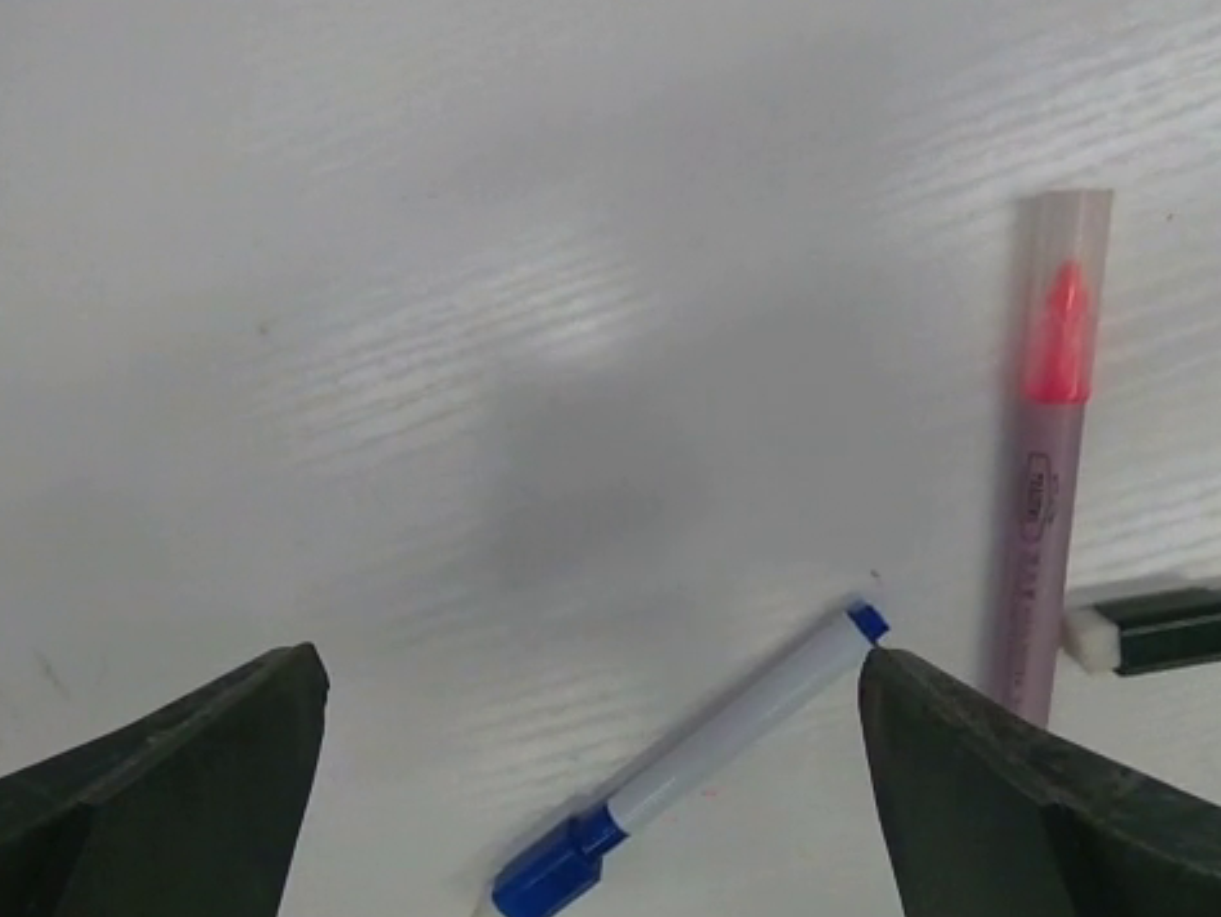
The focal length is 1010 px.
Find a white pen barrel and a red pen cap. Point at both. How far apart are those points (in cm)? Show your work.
White pen barrel: at (833, 652), depth ≈ 20.9 cm
Red pen cap: at (1072, 217), depth ≈ 18.6 cm
Difference in the image plane ≈ 9.2 cm
Depth difference = 20.9 - 18.6 = 2.3 cm
Straight-line distance = sqrt(difference in the image plane^2 + depth difference^2) = sqrt(9.2^2 + 2.3^2) = 9.5 cm
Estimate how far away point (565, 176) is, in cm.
18.8
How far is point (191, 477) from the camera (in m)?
0.207
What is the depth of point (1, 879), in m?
0.074
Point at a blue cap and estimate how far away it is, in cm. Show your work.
Position in the image: (547, 879)
Edges: (500, 912), (617, 824)
Size in pixels = sqrt((617 - 500)^2 + (912 - 824)^2) = 146 px
Physical size ≈ 3.2 cm
Distance = focal length * physical size / size in pixels = 1010 * 3.2 / 146 = 22.1 cm
